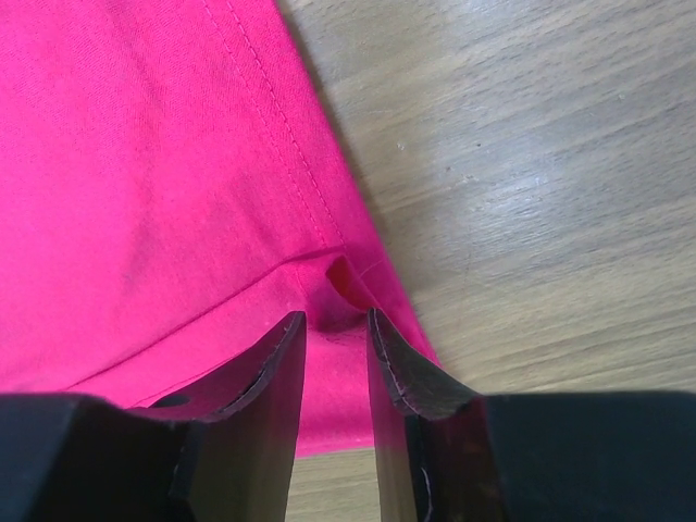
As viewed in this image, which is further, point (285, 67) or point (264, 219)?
point (264, 219)

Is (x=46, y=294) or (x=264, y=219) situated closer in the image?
(x=264, y=219)

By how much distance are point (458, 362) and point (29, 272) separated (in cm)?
17.4

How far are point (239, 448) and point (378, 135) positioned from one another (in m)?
0.101

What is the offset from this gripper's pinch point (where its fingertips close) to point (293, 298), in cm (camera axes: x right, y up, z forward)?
(-1.7, 0.6, 1.5)

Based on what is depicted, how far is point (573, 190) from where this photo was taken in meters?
0.137

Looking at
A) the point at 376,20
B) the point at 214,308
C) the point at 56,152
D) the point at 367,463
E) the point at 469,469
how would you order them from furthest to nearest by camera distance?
the point at 367,463 → the point at 214,308 → the point at 56,152 → the point at 376,20 → the point at 469,469

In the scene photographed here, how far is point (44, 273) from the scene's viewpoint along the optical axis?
16.8 centimetres

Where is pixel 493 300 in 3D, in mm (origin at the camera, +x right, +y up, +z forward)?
(53, -13, 158)

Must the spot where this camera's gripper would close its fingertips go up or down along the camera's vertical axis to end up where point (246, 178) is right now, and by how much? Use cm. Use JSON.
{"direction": "up", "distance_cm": 4.8}

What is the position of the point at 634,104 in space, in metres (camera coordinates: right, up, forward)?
(0.083, 0.047, 0.124)

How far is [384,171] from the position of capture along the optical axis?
5.48 inches

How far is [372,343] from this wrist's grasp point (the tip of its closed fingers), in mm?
37

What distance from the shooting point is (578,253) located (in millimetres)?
147

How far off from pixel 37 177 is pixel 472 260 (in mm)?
156

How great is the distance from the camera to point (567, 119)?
0.127 metres

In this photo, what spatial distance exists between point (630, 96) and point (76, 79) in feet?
0.549

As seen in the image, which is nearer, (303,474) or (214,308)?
(214,308)

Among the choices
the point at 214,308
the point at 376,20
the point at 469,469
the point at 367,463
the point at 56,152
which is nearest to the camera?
the point at 469,469

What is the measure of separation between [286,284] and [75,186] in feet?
0.268

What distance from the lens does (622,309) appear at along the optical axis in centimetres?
15.5

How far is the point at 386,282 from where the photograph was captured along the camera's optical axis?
15.7cm

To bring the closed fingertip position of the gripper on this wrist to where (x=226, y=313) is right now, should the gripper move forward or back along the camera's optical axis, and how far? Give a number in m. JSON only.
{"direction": "forward", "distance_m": 0.023}

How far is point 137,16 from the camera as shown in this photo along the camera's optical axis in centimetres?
12.3

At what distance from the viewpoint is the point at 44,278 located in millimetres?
169

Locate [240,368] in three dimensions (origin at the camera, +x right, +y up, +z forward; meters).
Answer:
(-0.024, -0.023, 0.093)

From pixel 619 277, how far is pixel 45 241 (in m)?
0.211
